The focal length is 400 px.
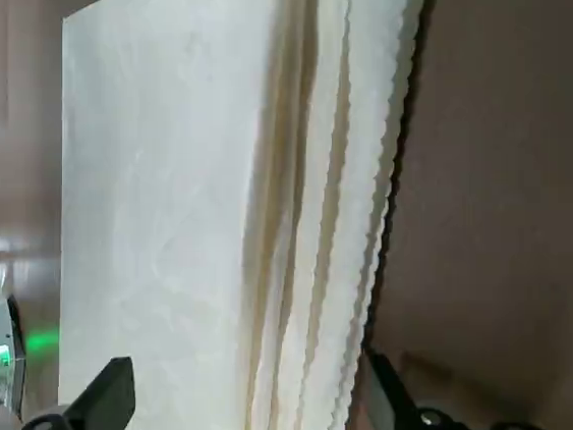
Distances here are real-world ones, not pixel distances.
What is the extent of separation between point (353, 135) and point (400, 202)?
3.1 cm

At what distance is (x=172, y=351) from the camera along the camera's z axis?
0.26 meters

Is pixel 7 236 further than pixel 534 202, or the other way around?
pixel 7 236

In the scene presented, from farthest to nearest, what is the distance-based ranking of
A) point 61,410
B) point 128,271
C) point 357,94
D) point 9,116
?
point 9,116 > point 61,410 > point 128,271 > point 357,94

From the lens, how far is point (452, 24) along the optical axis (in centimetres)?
12.4

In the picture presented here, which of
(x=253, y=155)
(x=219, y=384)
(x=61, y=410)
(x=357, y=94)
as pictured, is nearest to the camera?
(x=357, y=94)

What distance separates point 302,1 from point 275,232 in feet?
0.32

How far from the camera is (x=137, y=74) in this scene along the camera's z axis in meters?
0.28

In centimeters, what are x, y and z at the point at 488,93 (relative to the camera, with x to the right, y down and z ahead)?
(5.9, -3.6, 11.7)

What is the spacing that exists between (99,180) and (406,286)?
301 millimetres

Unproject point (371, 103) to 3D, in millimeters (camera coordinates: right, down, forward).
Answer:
(31, -40, 142)

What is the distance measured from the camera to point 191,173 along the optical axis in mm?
234

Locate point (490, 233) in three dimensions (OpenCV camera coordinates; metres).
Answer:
(0.060, 0.006, 0.118)

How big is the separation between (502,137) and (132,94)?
0.836ft

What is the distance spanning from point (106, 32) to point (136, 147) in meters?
0.11

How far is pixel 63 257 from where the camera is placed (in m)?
0.44

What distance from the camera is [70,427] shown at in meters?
0.10

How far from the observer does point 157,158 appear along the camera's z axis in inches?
10.49

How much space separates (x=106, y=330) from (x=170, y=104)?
0.23 meters

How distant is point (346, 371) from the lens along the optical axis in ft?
0.52

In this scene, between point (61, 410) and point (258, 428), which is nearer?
point (258, 428)

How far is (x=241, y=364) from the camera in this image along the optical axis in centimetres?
20.5

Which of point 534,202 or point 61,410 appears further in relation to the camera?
point 61,410
